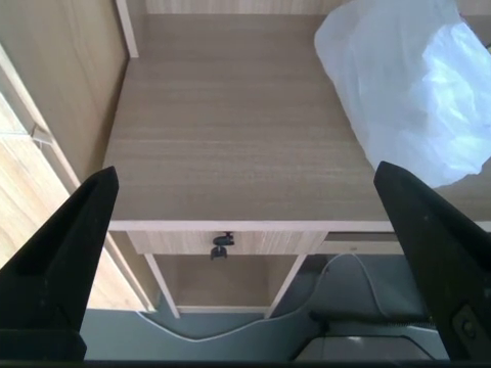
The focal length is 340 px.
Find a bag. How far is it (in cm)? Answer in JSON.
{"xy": [437, 112], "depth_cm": 34.5}
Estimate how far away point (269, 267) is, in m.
0.95
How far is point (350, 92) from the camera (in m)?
0.46
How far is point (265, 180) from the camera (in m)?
0.45
